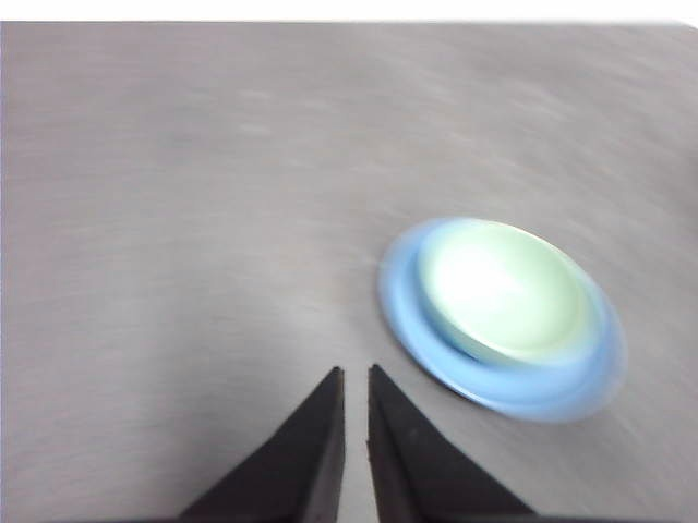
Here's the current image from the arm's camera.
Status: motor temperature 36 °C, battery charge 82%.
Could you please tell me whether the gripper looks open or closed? The gripper looks nearly closed, with only a narrow gap between its fingertips.
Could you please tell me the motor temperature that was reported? The reported motor temperature is 36 °C.
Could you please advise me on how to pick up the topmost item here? I would suggest gently gripping the pale green bowl by its rim and lifting it straight up, so that the blue plate beneath it isn't disturbed.
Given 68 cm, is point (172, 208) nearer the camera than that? yes
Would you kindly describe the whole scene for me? A pale green bowl rests on a blue plate, on a greyish-brown surface that is otherwise mostly clear. Two dark gripper fingers reach in from the bottom edge, and the picture is somewhat blurry.
